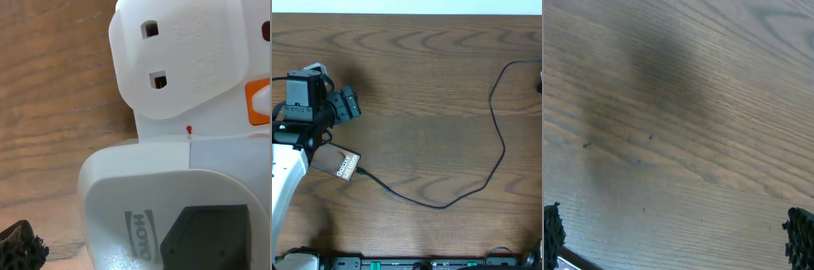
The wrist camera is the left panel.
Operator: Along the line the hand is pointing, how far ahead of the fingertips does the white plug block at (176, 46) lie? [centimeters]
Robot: 2.9 centimeters
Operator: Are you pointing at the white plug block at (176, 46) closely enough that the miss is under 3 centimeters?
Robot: No
